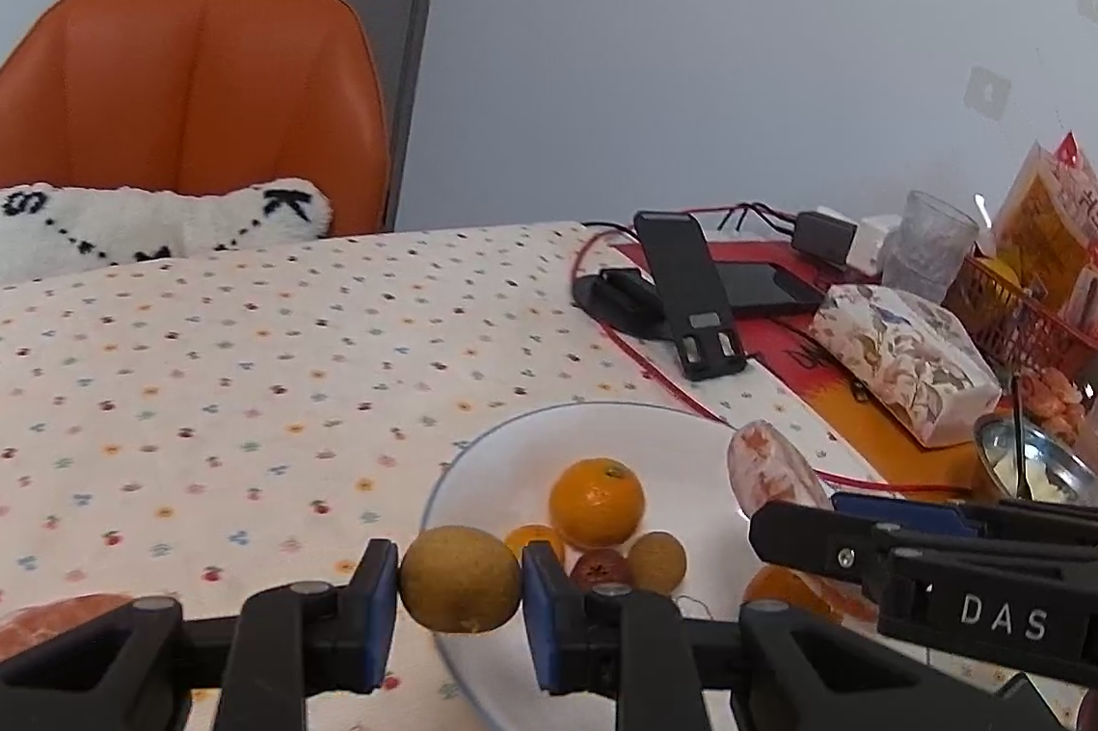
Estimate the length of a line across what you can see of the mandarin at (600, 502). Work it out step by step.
True size ≈ 4.0 cm
Edges: (547, 510), (644, 496)
Size in pixels = √((644 − 547)² + (510 − 496)²) = 98 px
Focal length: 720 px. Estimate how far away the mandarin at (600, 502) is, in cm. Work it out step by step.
Distance from the camera = focal length × true size ÷ size in pixels = 720 × 4.0 ÷ 98 = 29.4 cm
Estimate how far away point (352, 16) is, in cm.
68.5
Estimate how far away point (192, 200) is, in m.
0.675
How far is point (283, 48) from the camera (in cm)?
68.2
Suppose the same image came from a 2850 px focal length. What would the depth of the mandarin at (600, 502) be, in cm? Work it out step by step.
Distance from the camera = focal length × true size ÷ size in pixels = 2850 × 4.0 ÷ 98 = 116.3 cm
